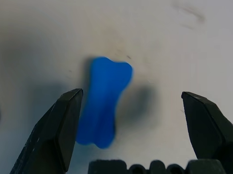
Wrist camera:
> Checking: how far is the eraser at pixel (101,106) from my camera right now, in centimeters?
The estimated depth of the eraser at pixel (101,106) from the camera is 13.3 centimeters.
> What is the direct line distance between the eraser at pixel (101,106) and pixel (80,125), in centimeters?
Going straight from the eraser at pixel (101,106) to pixel (80,125) covers 2.1 centimeters.
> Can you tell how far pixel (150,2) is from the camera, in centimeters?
The camera is separated from pixel (150,2) by 14.8 centimeters.
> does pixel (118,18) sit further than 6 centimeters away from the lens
yes
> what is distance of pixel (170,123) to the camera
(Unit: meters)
Pixel (170,123) appears at a camera distance of 0.134 meters.
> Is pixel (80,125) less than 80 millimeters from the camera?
no
